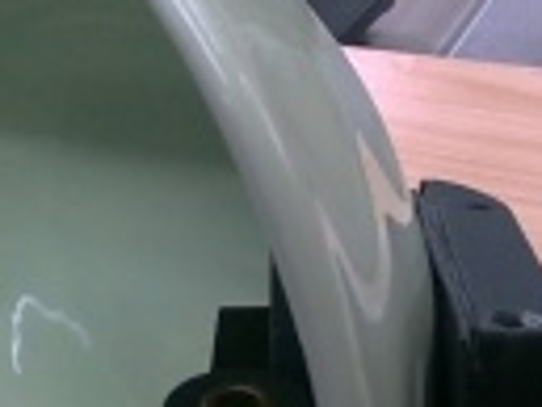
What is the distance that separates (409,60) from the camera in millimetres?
549

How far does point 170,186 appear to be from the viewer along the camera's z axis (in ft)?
0.401

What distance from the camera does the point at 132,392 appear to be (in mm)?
127

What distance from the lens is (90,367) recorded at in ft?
0.419

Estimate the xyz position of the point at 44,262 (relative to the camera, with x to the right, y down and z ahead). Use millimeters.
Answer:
(-31, 8, 128)

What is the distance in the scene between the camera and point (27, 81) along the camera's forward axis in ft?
0.402

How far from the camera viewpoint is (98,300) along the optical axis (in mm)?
127

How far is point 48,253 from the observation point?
0.128 m

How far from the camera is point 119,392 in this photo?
127 mm

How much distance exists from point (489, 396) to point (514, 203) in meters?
0.357

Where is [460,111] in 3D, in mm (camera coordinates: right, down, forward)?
(102, -50, 490)

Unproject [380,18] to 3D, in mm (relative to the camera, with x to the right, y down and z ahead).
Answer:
(268, -450, 2217)

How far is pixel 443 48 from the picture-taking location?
202.5cm

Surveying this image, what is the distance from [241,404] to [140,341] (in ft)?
0.201
